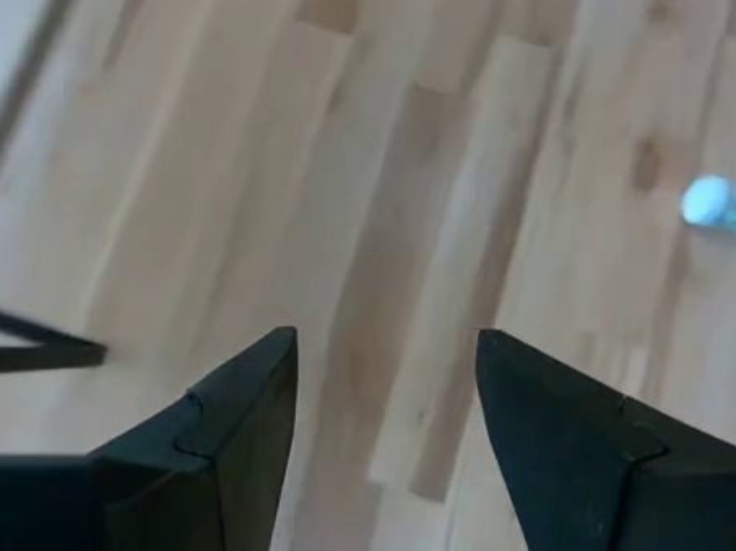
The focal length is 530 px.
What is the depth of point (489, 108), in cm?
32.0
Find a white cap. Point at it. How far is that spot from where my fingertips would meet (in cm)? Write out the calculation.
Where the fingertips would meet: pixel (398, 355), depth ≈ 11.0 cm
White cap: pixel (705, 200), depth ≈ 29.2 cm
Ahead = object depth - fingertip depth = 29.2 - 11.0 = 18.2 cm
Right of the fingertips ≈ 18.9 cm
Down from the fingertips ≈ -5.4 cm
Distance = sqrt(ahead^2 + right^2 + down^2) = sqrt(18.2^2 + 18.9^2 + (-5.4)^2) = 26.8 cm
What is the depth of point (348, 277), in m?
0.30
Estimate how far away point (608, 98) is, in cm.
32.1
